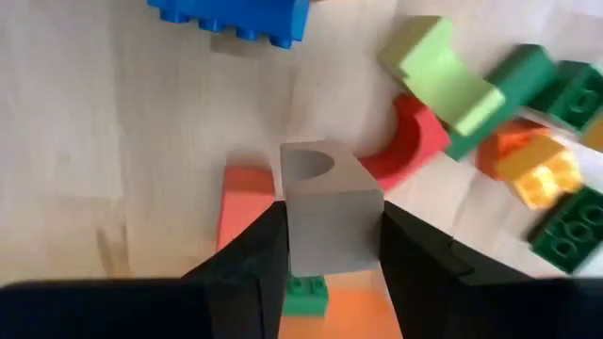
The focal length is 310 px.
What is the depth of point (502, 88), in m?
0.178
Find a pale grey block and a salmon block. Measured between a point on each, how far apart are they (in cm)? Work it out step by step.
Pale grey block: at (330, 217), depth ≈ 9.1 cm
Salmon block: at (246, 201), depth ≈ 17.0 cm
Difference in the image plane ≈ 4.0 cm
Depth difference = 17.0 - 9.1 = 7.9 cm
Distance = sqrt(difference in the image plane^2 + depth difference^2) = sqrt(4.0^2 + 7.9^2) = 8.9 cm
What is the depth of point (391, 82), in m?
0.181
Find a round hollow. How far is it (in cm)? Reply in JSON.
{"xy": [311, 164], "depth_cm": 14.0}
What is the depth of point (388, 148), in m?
0.197
